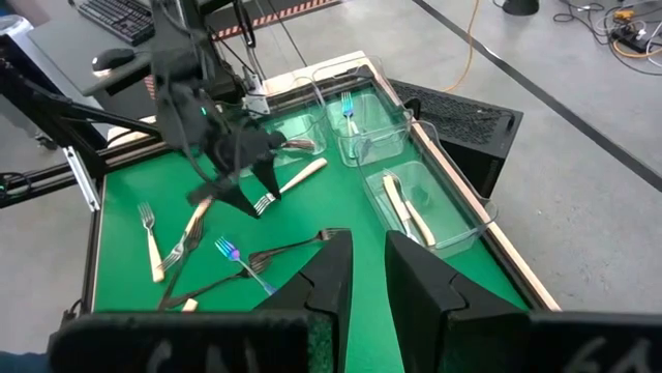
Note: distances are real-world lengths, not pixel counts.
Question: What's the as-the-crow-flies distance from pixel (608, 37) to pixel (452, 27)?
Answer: roughly 1063 millimetres

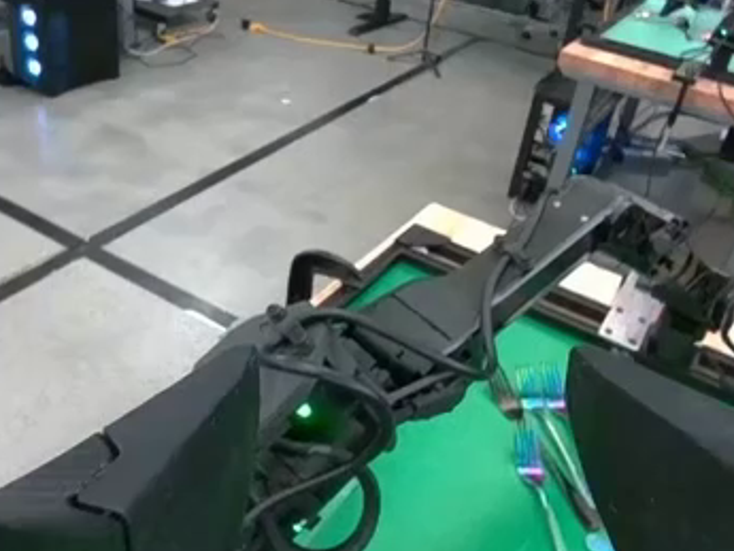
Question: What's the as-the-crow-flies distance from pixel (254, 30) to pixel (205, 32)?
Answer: roughly 316 millimetres

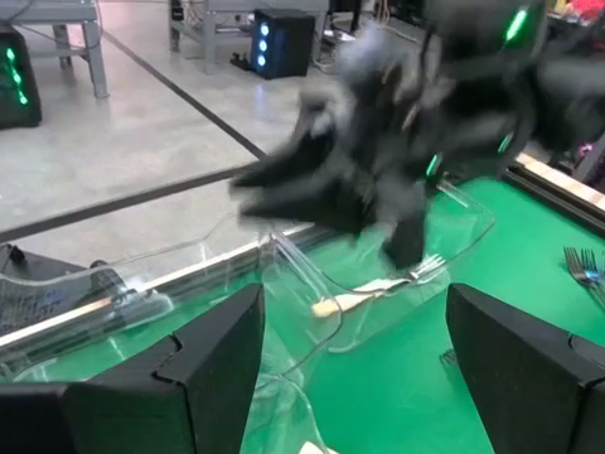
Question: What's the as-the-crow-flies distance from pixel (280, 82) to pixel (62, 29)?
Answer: roughly 1521 millimetres

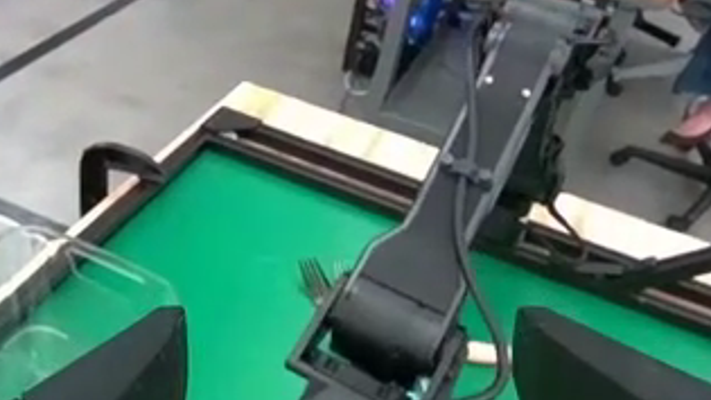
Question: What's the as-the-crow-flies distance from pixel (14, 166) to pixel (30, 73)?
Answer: roughly 566 millimetres

